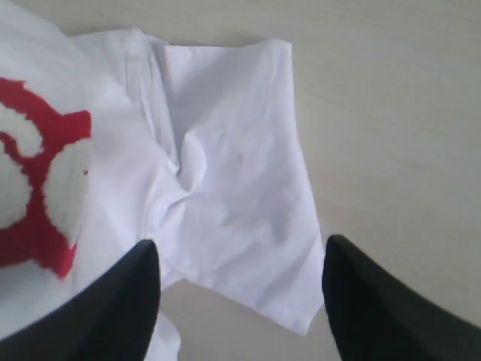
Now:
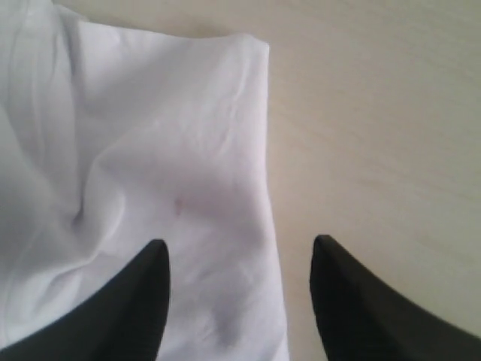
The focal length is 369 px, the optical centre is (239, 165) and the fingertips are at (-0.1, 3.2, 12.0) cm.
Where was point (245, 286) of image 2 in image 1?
[289, 203]
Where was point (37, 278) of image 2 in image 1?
[160, 206]
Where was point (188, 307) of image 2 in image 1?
[253, 221]
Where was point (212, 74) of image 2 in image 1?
[253, 69]
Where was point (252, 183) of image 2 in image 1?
[286, 137]
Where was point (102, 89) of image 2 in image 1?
[183, 88]
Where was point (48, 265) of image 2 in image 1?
[165, 198]
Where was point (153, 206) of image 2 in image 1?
[225, 160]
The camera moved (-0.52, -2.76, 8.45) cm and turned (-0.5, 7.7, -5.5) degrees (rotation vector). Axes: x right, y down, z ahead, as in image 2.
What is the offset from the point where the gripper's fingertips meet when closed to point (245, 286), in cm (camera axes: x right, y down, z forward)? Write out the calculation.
In image 1: (289, 203)
Lens distortion: small
Corrected for the turn = (289, 203) rotated by (0.5, -7.7, 5.5) degrees = (235, 202)
Parallax in y = 202 - 286 = -84 px
Pixels from centre = 202 - 165 = 37 px
Depth = (focal length * move down - pixels from centre * move ahead) / parallax = (369 * (-2.76) - 37 * 8.45) / (-84) = (-1018.44 - 312.65) / (-84) = -1331.09 / (-84) = 15.8 cm
Right of the camera = (x - centre x) * depth / focal length = (245 - 239) * 15.8 / 369 = 0.3 cm
Down from the camera = (y - centre y) * depth / focal length = (286 - 165) * 15.8 / 369 = 5.2 cm
From the fingertips = (right, down, depth) - fingertips = (0.3, 5.2, 15.8) - (-0.1, 3.2, 12.0) = (0.4, 2.0, 3.8) cm
If I closed now, would that point be between the fingertips? no
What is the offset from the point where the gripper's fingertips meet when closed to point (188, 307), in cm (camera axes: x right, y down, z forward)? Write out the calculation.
In image 1: (253, 221)
Lens distortion: small
Corrected for the turn = (253, 221) rotated by (0.5, -7.7, 5.5) degrees = (198, 217)
Parallax in y = 217 - 307 = -90 px
Pixels from centre = 217 - 165 = 52 px
Depth = (focal length * move down - pixels from centre * move ahead) / parallax = (369 * (-2.76) - 52 * 8.45) / (-90) = (-1018.44 - 439.4) / (-90) = -1457.84 / (-90) = 16.2 cm
Right of the camera = (x - centre x) * depth / focal length = (188 - 239) * 16.2 / 369 = -2.2 cm
Down from the camera = (y - centre y) * depth / focal length = (307 - 165) * 16.2 / 369 = 6.2 cm
From the fingertips = (right, down, depth) - fingertips = (-2.2, 6.2, 16.2) - (-0.1, 3.2, 12.0) = (-2.1, 3.0, 4.2) cm
If I closed now, would that point be between the fingertips? no
